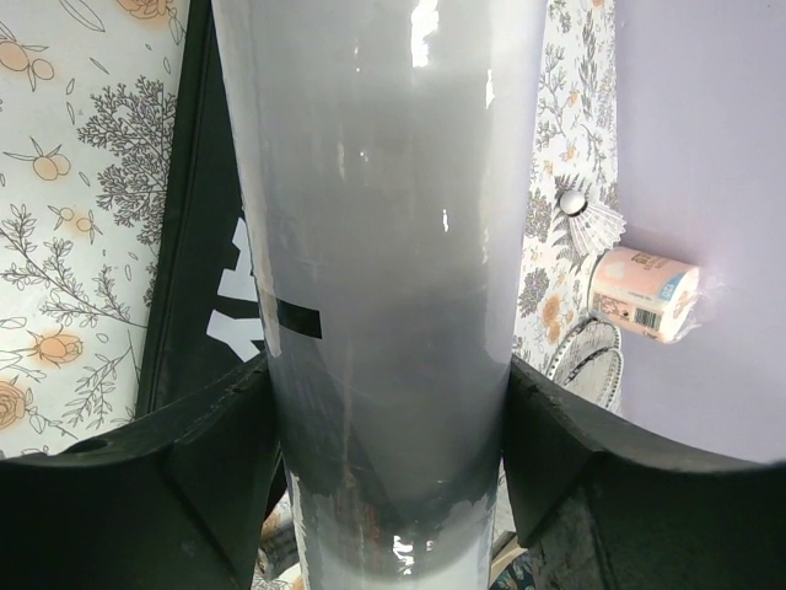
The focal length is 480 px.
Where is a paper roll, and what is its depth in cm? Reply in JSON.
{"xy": [642, 291], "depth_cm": 61.0}
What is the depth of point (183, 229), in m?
0.266
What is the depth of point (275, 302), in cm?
9.5
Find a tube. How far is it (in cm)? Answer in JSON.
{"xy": [383, 113], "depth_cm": 7.2}
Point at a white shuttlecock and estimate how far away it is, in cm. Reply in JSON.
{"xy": [596, 224], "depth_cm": 54.9}
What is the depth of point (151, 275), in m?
0.272
